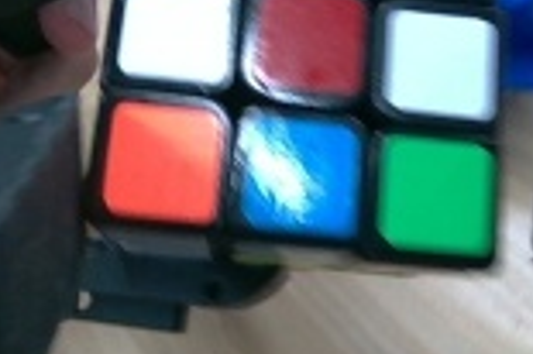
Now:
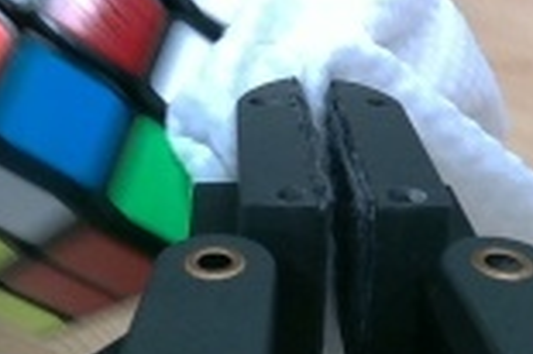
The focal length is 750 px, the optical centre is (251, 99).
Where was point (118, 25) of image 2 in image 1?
moved
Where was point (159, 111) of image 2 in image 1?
moved
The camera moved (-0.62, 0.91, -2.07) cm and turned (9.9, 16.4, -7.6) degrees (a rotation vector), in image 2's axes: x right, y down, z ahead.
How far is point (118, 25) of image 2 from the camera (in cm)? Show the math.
In image 1: it moved, so can't triangulate
Depth ≈ 12.5 cm
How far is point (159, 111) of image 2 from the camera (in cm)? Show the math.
In image 1: it moved, so can't triangulate
Depth ≈ 11.2 cm
